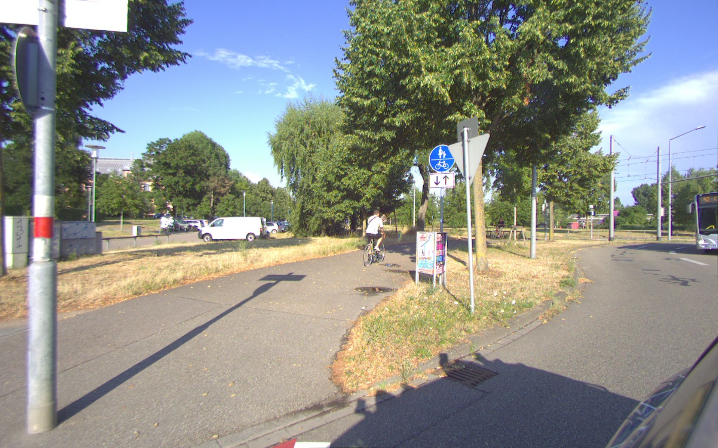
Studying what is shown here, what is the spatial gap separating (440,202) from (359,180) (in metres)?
57.0

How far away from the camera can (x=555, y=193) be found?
25320mm

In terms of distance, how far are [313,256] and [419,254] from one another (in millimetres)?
6235

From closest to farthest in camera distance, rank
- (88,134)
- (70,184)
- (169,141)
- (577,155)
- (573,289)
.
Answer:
1. (573,289)
2. (88,134)
3. (577,155)
4. (70,184)
5. (169,141)

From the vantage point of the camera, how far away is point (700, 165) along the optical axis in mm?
65404

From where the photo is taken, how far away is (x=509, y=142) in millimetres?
12746

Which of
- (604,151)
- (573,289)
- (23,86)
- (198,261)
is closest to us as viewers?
(23,86)

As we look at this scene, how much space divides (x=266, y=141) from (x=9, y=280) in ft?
68.5

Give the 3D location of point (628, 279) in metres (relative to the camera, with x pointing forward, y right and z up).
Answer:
(9.77, 7.21, -1.52)

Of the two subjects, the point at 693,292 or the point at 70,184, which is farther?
the point at 70,184

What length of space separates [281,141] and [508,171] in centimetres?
1614

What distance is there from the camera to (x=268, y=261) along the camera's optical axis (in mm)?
11835

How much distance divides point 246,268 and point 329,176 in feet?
42.9

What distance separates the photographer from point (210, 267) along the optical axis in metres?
9.56

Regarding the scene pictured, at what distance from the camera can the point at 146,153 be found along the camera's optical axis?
67385mm

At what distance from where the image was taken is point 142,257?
12.4m

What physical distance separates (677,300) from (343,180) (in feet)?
54.1

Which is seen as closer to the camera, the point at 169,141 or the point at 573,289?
the point at 573,289

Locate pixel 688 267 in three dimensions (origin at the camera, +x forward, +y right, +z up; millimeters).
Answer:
(12198, 10989, -1525)

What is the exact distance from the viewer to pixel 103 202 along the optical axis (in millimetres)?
34405

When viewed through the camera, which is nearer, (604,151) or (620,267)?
(620,267)

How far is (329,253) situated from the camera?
15.0 m

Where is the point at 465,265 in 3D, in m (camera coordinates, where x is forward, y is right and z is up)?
(11.86, 3.57, -1.41)
